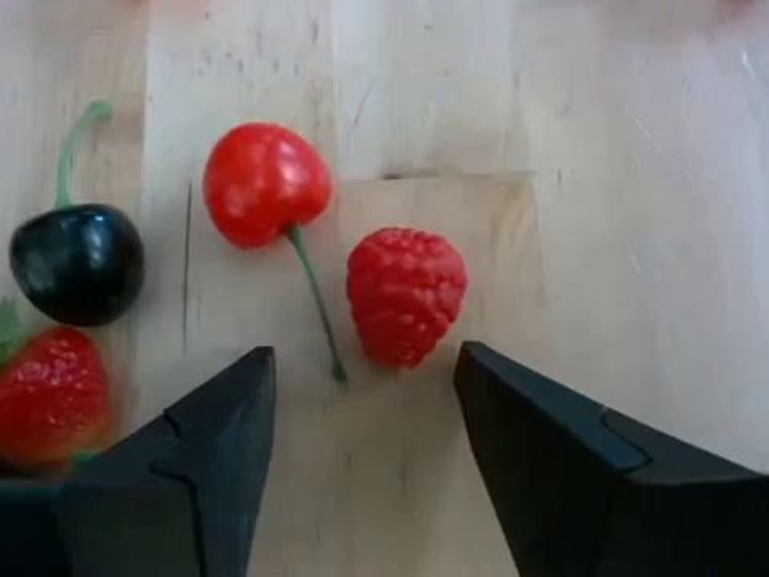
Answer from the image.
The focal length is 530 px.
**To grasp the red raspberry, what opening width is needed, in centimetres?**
The red raspberry: about 2.2 centimeters.

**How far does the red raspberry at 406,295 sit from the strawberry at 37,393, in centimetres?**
Estimated: 7.2 centimeters.

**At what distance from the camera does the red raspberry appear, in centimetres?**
Roughly 9.5 centimeters from the viewpoint.

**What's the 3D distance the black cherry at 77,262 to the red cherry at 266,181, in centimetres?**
Around 3.9 centimeters.

